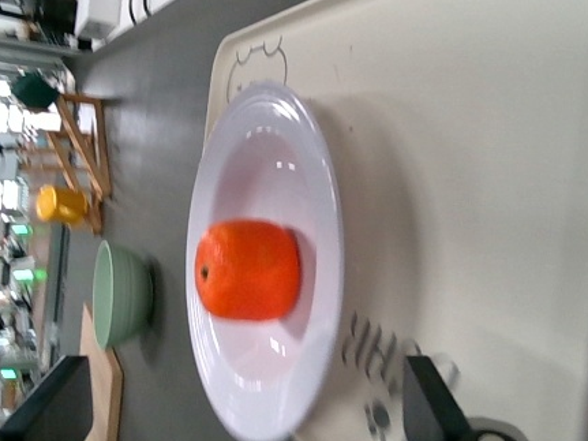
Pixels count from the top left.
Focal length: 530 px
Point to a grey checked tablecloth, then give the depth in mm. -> Grey checked tablecloth not found.
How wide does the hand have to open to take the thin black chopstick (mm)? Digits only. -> No thin black chopstick visible.
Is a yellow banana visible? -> Nope.
